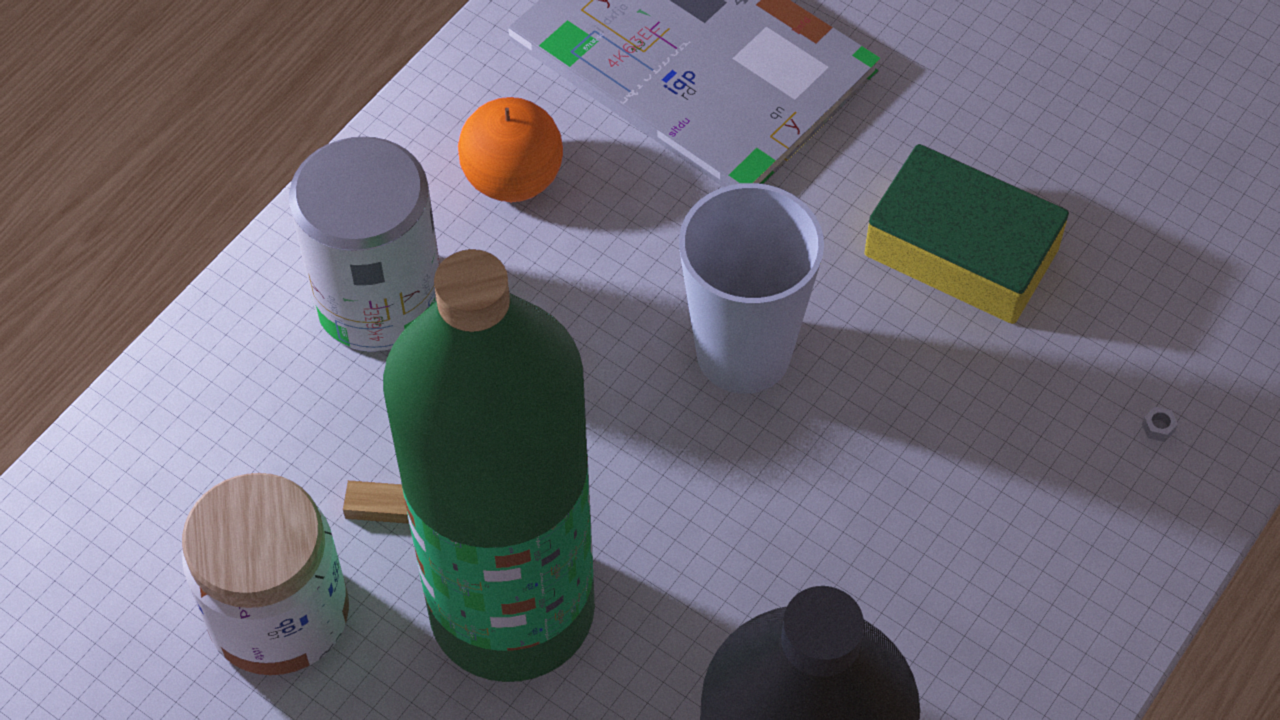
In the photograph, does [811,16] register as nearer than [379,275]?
No

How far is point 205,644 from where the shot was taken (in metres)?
1.155

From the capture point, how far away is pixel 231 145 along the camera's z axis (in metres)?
2.351

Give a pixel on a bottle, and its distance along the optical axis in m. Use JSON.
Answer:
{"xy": [494, 472], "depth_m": 0.950}

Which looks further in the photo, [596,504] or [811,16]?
[811,16]

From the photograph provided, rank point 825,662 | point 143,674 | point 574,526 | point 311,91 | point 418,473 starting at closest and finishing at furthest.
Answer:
point 825,662 < point 418,473 < point 574,526 < point 143,674 < point 311,91

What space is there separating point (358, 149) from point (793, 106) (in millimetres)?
281

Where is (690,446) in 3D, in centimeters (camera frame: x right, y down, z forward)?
(2.8, 4.8, 121.5)

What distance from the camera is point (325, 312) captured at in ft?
4.024

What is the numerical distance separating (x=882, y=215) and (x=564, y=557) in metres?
0.316

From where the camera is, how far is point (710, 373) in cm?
122.7

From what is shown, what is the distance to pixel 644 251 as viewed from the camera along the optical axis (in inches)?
50.49

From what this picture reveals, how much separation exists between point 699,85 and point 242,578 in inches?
17.28

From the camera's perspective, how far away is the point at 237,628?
1.092m

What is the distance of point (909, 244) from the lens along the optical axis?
124.7 centimetres

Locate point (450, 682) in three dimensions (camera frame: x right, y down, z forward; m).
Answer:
(-0.098, 0.167, 1.143)

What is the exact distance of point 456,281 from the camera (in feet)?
2.952

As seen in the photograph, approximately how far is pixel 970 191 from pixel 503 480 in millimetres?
416

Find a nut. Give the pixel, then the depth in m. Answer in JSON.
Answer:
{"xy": [1161, 416], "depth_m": 1.219}
